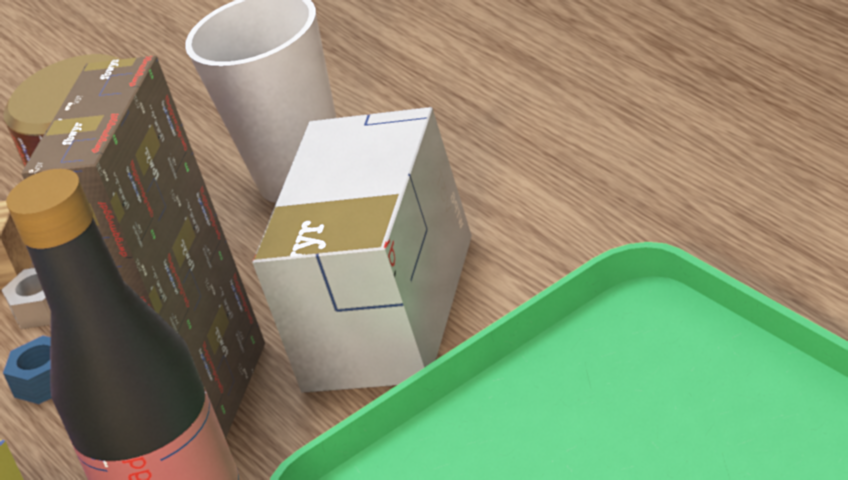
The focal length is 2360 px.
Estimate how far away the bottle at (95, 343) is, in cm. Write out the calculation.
Physical size ≈ 4.8 cm
Endpoints: (51, 362), (161, 317)
Apparent size = √((161 - 51)² + (362 - 317)²) = 119 px
Depth = focal length · physical size / apparent size = 2360 · 4.8 / 119 = 95.2 cm
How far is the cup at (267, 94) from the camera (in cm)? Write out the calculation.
Physical size ≈ 6.3 cm
Endpoints: (222, 118), (325, 65)
Apparent size = √((325 - 222)² + (118 - 65)²) = 116 px
Depth = focal length · physical size / apparent size = 2360 · 6.3 / 116 = 128.2 cm
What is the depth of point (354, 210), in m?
1.14
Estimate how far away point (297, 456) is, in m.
1.09
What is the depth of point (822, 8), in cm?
133.6
